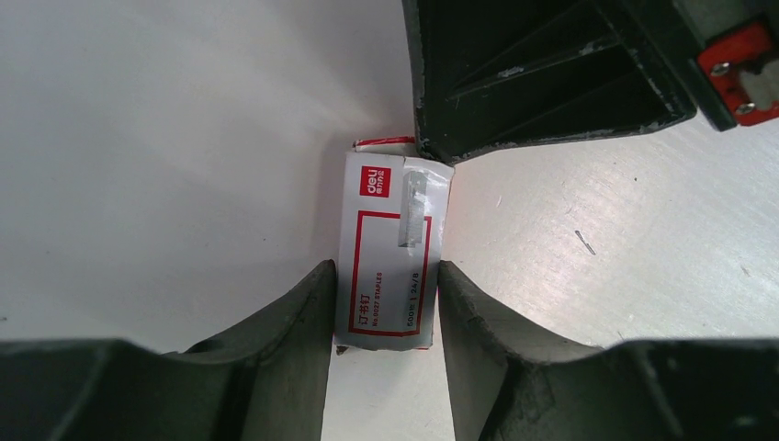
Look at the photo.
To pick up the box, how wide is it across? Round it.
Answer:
4 cm.
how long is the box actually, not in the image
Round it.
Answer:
7 cm.
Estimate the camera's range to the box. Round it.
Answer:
14 cm.
